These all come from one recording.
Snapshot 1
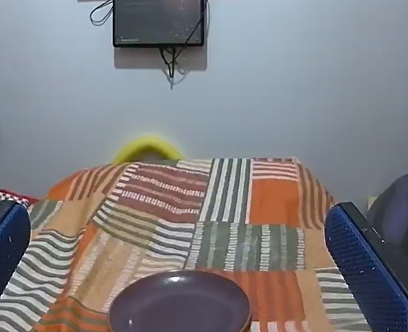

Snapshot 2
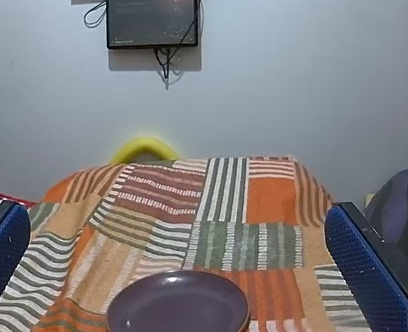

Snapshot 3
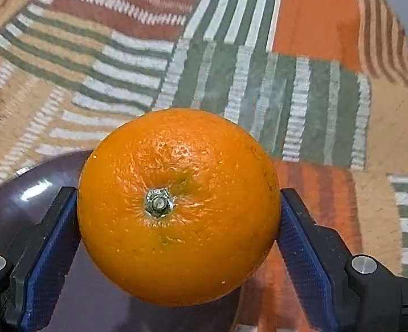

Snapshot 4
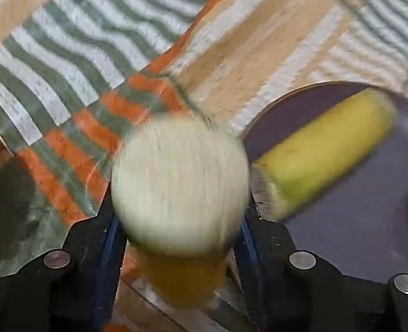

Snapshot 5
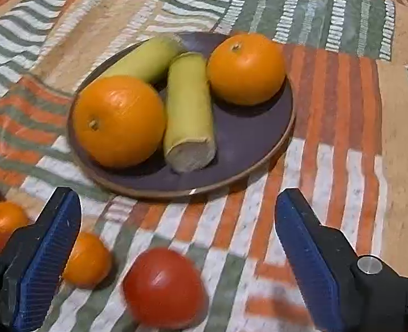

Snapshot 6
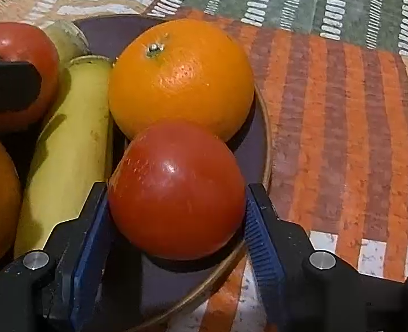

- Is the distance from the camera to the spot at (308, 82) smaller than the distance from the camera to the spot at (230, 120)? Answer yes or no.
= no
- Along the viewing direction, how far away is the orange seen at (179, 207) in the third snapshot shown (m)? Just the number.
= 0.09
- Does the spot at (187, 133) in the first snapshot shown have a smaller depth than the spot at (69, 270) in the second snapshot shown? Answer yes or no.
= no
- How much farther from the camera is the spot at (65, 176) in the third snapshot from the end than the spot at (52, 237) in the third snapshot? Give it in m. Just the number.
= 0.11
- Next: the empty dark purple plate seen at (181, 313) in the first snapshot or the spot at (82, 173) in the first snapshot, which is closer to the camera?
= empty dark purple plate seen at (181, 313) in the first snapshot
